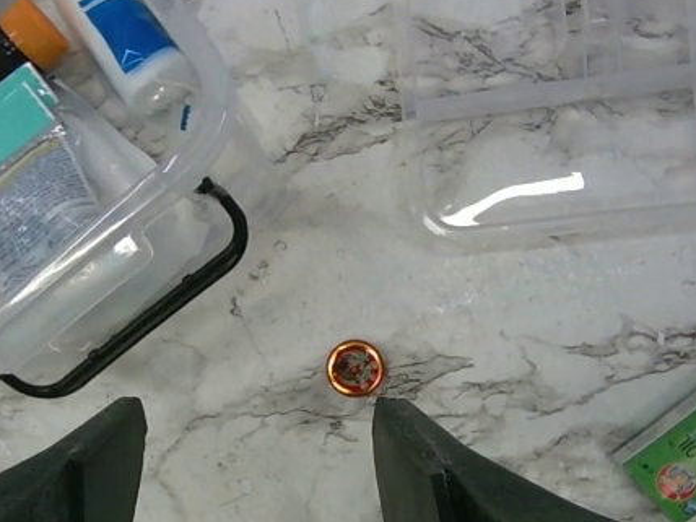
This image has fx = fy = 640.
Which way should the wrist camera pan, left or right, to push the orange cap at 26,26 out of the image soonest? -> Right
With the camera turning leftward, would whatever is at the centre of the current view leave the shot earlier or later than the orange cap at 26,26? -> Earlier
